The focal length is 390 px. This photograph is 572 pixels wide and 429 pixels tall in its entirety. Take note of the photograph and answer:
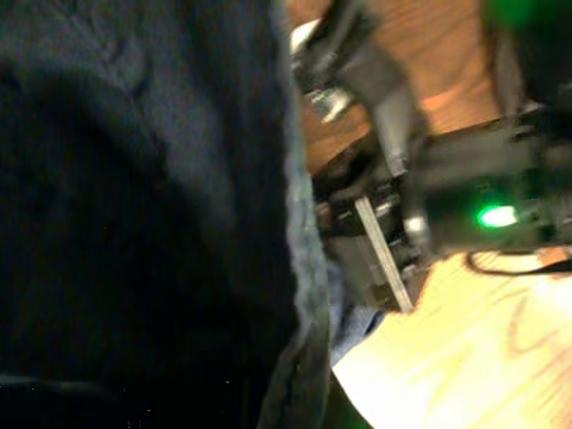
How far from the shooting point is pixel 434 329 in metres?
0.311

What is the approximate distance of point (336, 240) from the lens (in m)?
0.170

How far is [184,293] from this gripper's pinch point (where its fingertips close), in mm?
125

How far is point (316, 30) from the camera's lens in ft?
0.555

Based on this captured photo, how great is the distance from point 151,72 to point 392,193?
0.474ft

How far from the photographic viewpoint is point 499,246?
15.3 cm

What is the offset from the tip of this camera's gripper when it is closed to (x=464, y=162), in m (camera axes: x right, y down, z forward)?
(0.073, -0.054, 0.057)

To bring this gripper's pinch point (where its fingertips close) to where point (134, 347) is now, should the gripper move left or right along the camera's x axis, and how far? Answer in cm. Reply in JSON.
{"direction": "left", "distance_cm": 7.6}

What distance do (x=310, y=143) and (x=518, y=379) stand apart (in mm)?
278

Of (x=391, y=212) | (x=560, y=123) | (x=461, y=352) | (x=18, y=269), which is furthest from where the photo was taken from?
(x=461, y=352)

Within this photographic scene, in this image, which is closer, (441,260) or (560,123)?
(560,123)

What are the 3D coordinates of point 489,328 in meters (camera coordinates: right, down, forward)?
(0.173, 0.097, 0.333)

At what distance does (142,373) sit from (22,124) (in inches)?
5.80

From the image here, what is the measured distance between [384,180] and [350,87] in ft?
0.139

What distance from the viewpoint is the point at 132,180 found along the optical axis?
214 mm

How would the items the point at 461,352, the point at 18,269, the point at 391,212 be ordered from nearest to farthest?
the point at 391,212, the point at 18,269, the point at 461,352

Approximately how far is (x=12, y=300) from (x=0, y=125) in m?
0.092

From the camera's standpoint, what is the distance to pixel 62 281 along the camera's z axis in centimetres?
20.0

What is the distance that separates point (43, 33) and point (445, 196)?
8.78 inches

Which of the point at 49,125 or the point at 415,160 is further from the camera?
the point at 49,125

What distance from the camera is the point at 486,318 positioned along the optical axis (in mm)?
332

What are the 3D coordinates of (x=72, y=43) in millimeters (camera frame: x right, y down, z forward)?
(-119, -95, 210)

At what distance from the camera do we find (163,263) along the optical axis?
0.695ft

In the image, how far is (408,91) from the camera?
7.19 inches

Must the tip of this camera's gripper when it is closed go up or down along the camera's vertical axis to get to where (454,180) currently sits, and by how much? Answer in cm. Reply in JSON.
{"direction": "up", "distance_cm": 4.7}

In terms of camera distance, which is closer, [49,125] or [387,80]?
[387,80]

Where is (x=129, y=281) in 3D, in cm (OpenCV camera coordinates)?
(-8.6, 3.7, 20.9)
